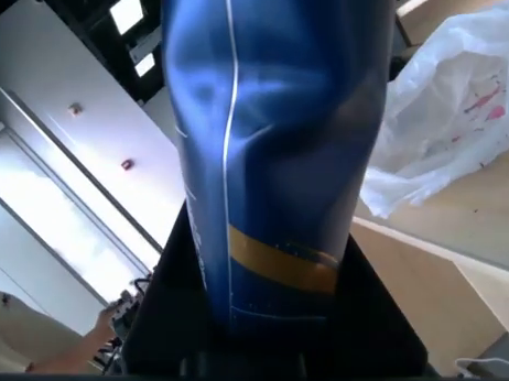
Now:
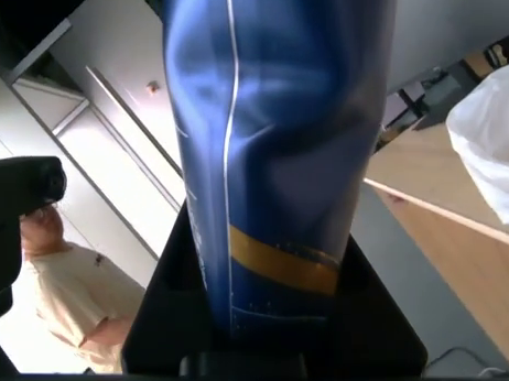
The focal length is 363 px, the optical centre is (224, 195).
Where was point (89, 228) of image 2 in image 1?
[9, 260]
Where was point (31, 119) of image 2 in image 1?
out of view
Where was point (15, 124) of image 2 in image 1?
out of view
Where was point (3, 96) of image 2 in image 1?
out of view
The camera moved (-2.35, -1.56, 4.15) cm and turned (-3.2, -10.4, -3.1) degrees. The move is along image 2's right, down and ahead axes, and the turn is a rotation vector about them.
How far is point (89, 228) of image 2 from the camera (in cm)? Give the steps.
Same point in image 1: (9, 260)
Lens distortion: small
Without the rotation = (9, 260) rotated by (3.2, 10.4, 3.1) degrees = (89, 226)
Parallax in y = 226 - 228 = -2 px, too small to triangulate
Depth ~ 222.4 cm
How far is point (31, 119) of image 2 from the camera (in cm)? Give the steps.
Same point in image 1: out of view, so can't triangulate
Depth ~ 213.9 cm
